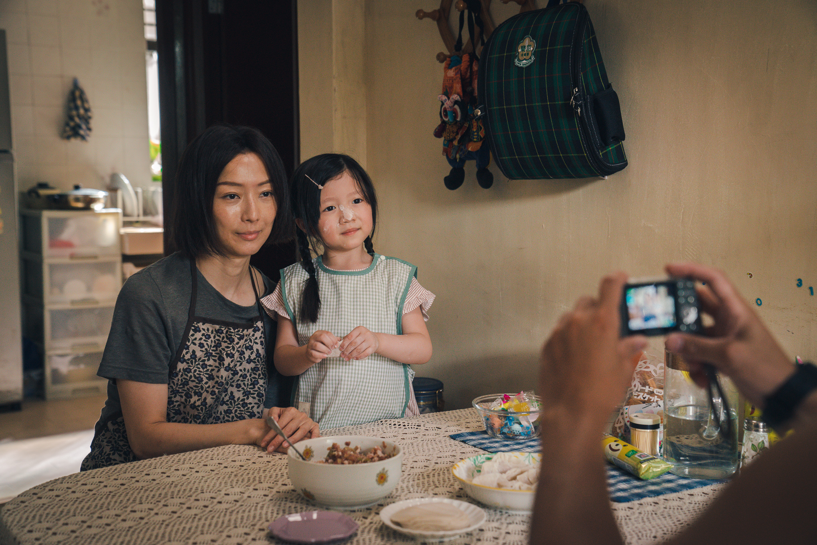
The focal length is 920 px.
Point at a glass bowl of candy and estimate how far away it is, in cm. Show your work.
Pixel: (510, 414)
Edges: (474, 407), (541, 418)
Span in pixels = sqrt((541 - 474)**2 + (418 - 407)**2) = 68 px
True span ~ 13.5 cm
Distance from the camera = focal length * true span / span in pixels = 920 * 13.5 / 68 = 182.6 cm
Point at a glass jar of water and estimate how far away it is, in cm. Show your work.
Pixel: (699, 425)
Edges: (676, 354), (714, 477)
Span in pixels = sqrt((714 - 676)**2 + (477 - 354)**2) = 129 px
True span ~ 22.7 cm
Distance from the camera = focal length * true span / span in pixels = 920 * 22.7 / 129 = 161.9 cm
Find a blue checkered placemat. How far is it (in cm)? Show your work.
Pixel: (615, 475)
Edges: (453, 434), (718, 480)
Span in pixels = sqrt((718 - 453)**2 + (480 - 434)**2) = 269 px
True span ~ 46.1 cm
Distance from the camera = focal length * true span / span in pixels = 920 * 46.1 / 269 = 157.7 cm
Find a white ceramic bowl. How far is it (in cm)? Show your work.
Pixel: (344, 476)
Edges: (289, 472), (399, 473)
Span in pixels = sqrt((399 - 289)**2 + (473 - 472)**2) = 110 px
True span ~ 17.2 cm
Distance from the camera = focal length * true span / span in pixels = 920 * 17.2 / 110 = 143.9 cm
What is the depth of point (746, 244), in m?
1.96
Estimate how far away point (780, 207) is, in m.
1.89
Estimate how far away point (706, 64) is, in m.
2.03
